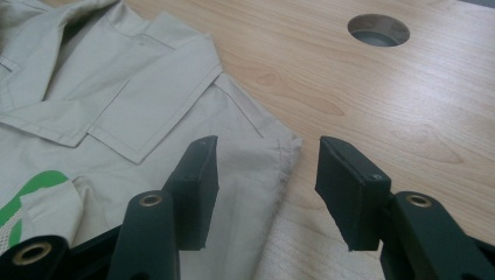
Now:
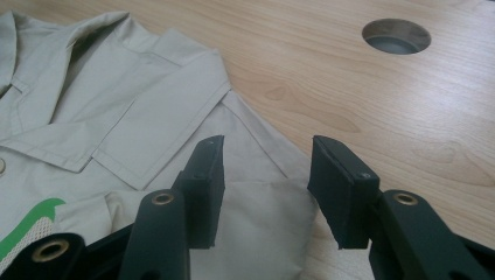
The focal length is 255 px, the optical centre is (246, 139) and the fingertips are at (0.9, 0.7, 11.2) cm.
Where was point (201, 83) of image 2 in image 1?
[194, 65]
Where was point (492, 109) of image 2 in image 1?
[460, 97]
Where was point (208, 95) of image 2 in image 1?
[201, 76]
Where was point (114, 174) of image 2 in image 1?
[112, 148]
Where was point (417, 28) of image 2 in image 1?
[398, 24]
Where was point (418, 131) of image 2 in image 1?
[396, 115]
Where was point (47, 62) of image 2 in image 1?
[37, 42]
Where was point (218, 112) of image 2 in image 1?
[211, 92]
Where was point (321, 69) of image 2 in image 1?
[309, 58]
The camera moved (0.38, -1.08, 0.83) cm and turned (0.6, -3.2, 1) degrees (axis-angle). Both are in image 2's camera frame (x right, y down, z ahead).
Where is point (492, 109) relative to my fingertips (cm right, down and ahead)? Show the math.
Match in image 1: (460, 97)
Lens distortion: small
Without the rotation = (460, 97) rotated by (-0.6, 3.2, -1) degrees = (484, 94)
Shift in y = 94 - 109 = -15 px
Pixels from centre = 94 - 139 = -45 px
Depth = (focal length * move down - pixels from centre * move ahead) / shift = (255 * (-1.08) - (-45) * 0.83) / (-15) = (-275.4 - (-37.35)) / (-15) = -238.05 / (-15) = 15.9 cm
Right of the camera = (x - centre x) * depth / focal length = (492 - 246) * 15.9 / 255 = 15.3 cm
Down from the camera = (y - centre y) * depth / focal length = (109 - 139) * 15.9 / 255 = -1.9 cm
Offset = (right, down, depth) - fingertips = (15.3, -1.9, 15.9) - (0.9, 0.7, 11.2) = (14.4, -2.6, 4.7) cm
Would the fingertips close on that exact spot? no
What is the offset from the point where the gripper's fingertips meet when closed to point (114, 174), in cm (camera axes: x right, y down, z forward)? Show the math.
Match in image 1: (112, 148)
Lens distortion: small
Without the rotation = (112, 148) rotated by (-0.6, 3.2, -1) degrees = (130, 153)
Shift in y = 153 - 174 = -21 px
Pixels from centre = 153 - 139 = 14 px
Depth = (focal length * move down - pixels from centre * move ahead) / shift = (255 * (-1.08) - 14 * 0.83) / (-21) = (-275.4 - 11.62) / (-21) = -287.02 / (-21) = 13.7 cm
Right of the camera = (x - centre x) * depth / focal length = (114 - 246) * 13.7 / 255 = -7.1 cm
Down from the camera = (y - centre y) * depth / focal length = (174 - 139) * 13.7 / 255 = 1.9 cm
Offset = (right, down, depth) - fingertips = (-7.1, 1.9, 13.7) - (0.9, 0.7, 11.2) = (-8.0, 1.2, 2.5) cm
Would the fingertips close on that exact spot? no
